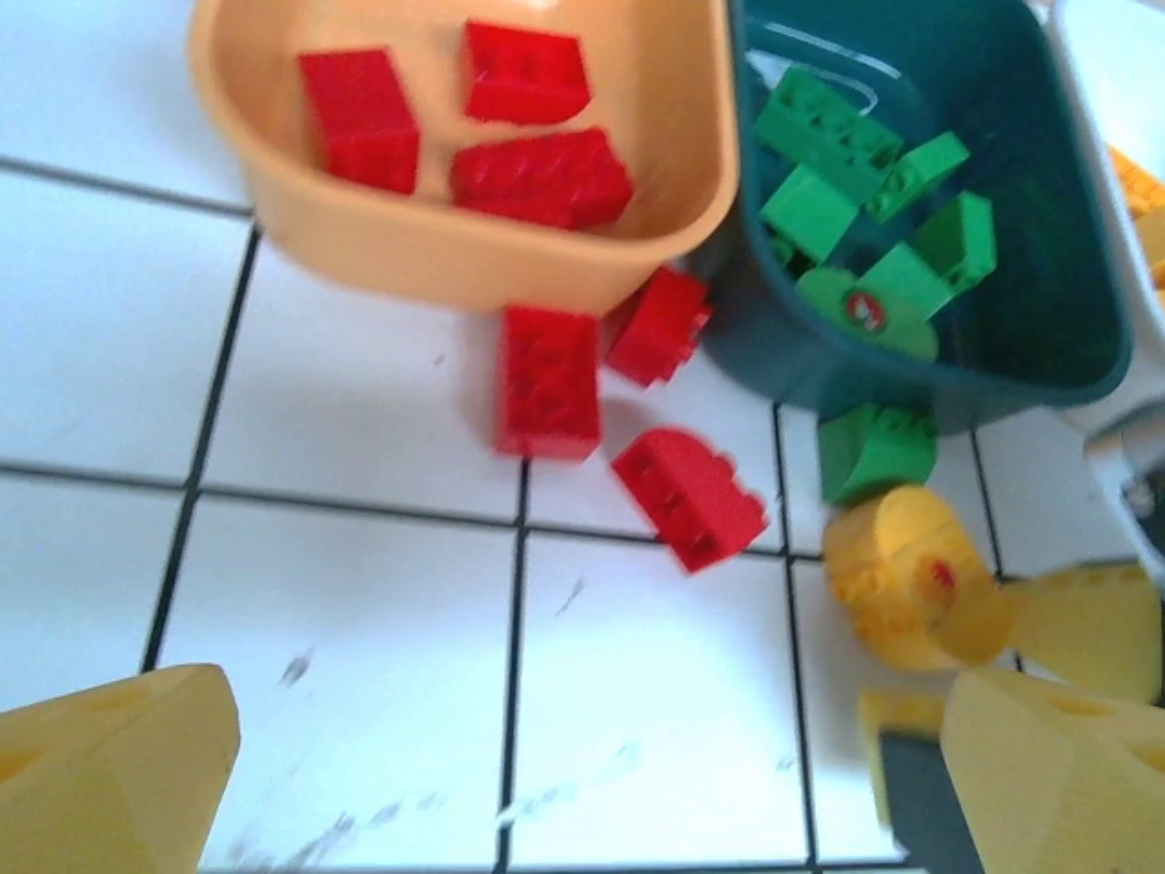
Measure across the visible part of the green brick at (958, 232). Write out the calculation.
True span ≈ 3.7 cm
Opposite edges: (937, 211), (995, 269)
Span in the image = √((995 − 937)² + (269 − 211)²) = 82 px
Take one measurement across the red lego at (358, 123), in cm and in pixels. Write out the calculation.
True span ≈ 3.2 cm
Opposite edges: (316, 133), (412, 111)
Span in the image = √((412 − 316)² + (133 − 111)²) = 98 px
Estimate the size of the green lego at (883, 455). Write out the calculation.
True span ≈ 4.1 cm
Opposite edges: (820, 455), (936, 455)
Span in the image = 936 − 820 = 116 px
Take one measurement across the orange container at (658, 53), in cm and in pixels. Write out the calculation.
True span ≈ 14.9 cm
Opposite edges: (239, 156), (738, 156)
Span in the image = 738 − 239 = 499 px
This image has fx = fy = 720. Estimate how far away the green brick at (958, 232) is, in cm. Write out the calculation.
Depth = focal length × true span ÷ span in the image = 720 × 3.7 ÷ 82 = 32.5 cm
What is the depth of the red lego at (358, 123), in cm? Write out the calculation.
Depth = focal length × true span ÷ span in the image = 720 × 3.2 ÷ 98 = 23.5 cm
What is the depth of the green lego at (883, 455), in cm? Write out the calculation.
Depth = focal length × true span ÷ span in the image = 720 × 4.1 ÷ 116 = 25.4 cm
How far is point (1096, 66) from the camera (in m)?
0.397
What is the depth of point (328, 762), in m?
0.195
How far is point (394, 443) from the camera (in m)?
0.234
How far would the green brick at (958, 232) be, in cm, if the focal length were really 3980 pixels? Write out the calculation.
Depth = focal length × true span ÷ span in the image = 3980 × 3.7 ÷ 82 = 179.6 cm
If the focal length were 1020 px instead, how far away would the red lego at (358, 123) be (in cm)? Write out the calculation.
Depth = focal length × true span ÷ span in the image = 1020 × 3.2 ÷ 98 = 33.3 cm
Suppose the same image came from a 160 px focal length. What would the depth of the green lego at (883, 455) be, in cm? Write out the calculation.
Depth = focal length × true span ÷ span in the image = 160 × 4.1 ÷ 116 = 5.7 cm
